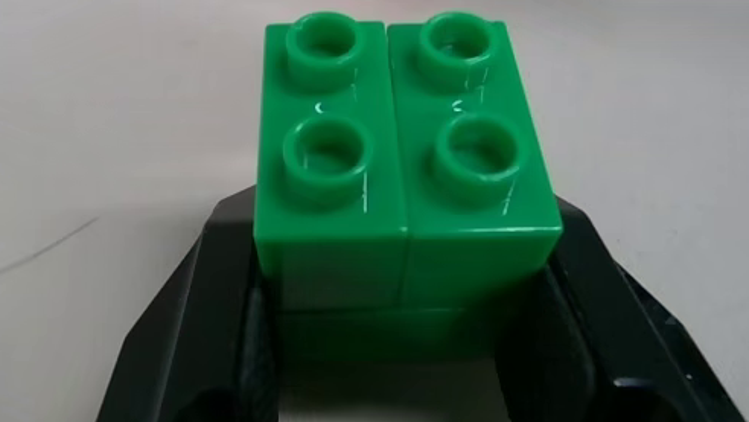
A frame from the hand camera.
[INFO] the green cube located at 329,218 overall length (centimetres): 3.8
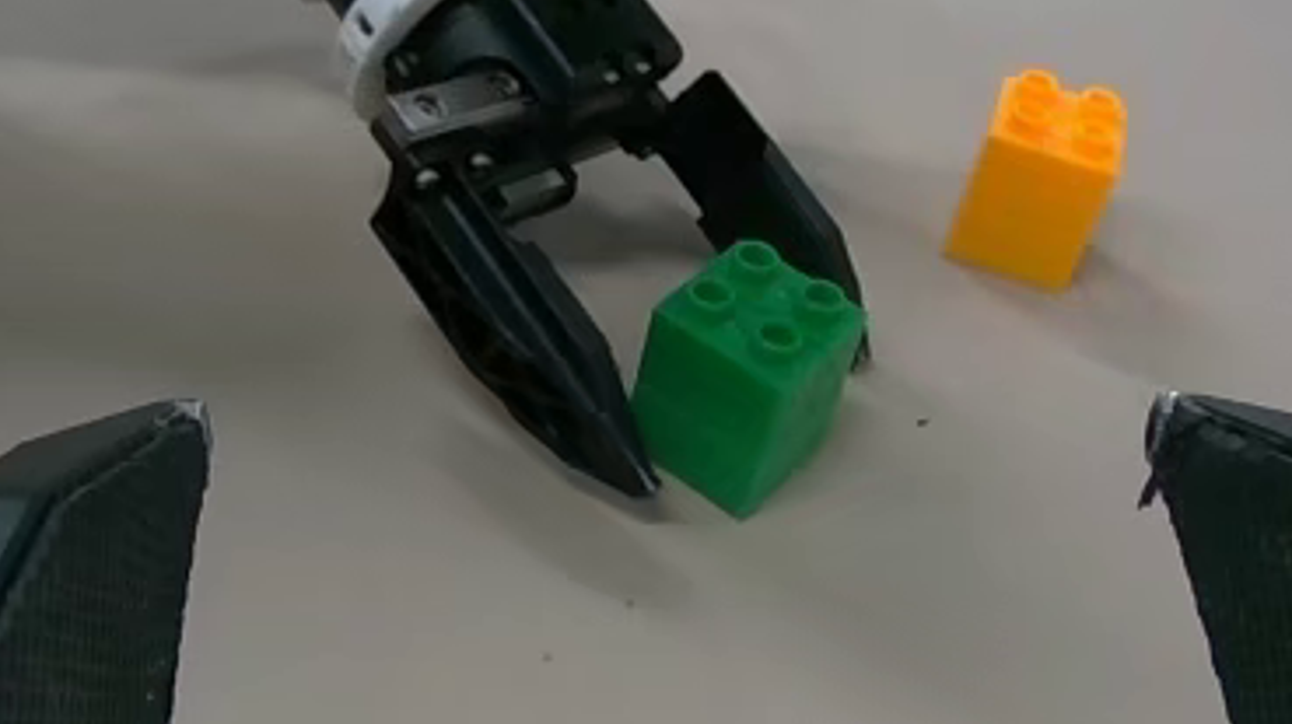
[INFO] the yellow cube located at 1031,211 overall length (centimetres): 4.5
